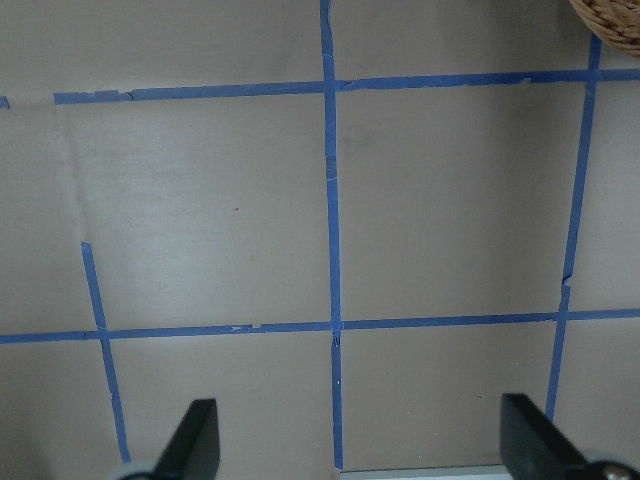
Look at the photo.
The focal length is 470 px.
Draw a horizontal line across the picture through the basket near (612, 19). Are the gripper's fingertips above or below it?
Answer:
below
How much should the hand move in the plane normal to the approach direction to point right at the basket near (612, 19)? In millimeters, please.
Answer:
right 198 mm; up 197 mm
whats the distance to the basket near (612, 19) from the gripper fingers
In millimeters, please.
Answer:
343 mm
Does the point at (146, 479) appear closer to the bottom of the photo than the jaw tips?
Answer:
yes
